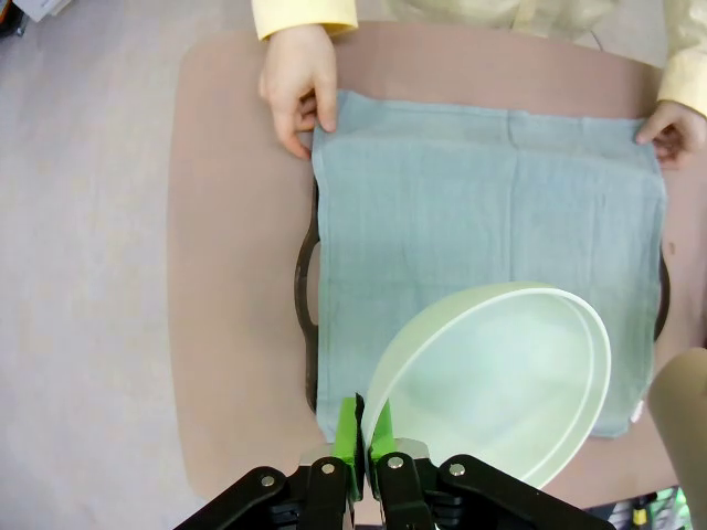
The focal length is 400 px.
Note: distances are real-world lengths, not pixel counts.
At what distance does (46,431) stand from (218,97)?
54.35 inches

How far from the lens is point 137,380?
1052 mm

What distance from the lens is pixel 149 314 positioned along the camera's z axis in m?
1.04

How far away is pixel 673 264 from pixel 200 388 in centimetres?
60.4

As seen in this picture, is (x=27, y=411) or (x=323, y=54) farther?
(x=27, y=411)

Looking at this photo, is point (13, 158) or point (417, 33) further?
point (13, 158)

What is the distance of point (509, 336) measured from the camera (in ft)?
0.59

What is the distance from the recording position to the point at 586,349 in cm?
17.7

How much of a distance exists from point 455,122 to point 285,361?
309 mm

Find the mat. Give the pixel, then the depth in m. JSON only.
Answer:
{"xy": [486, 244], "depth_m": 0.390}

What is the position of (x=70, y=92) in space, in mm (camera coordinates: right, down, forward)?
(-918, -599, 1001)

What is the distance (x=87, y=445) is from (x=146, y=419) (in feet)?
0.99

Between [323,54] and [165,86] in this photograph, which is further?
[165,86]

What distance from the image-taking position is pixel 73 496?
42.89 inches

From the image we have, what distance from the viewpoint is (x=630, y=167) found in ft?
1.27

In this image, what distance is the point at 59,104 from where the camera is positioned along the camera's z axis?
100.1 cm

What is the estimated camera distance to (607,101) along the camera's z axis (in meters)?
0.40

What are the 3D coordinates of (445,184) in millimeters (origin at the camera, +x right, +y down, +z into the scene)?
(98, -89, 386)
